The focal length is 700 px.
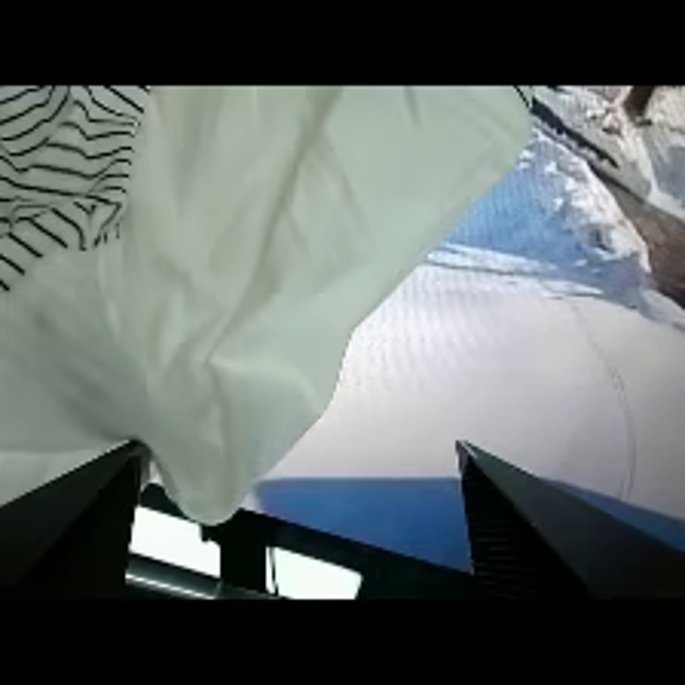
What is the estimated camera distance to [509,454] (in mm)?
300

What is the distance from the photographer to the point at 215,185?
7.82 inches

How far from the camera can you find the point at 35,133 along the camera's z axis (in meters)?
0.212
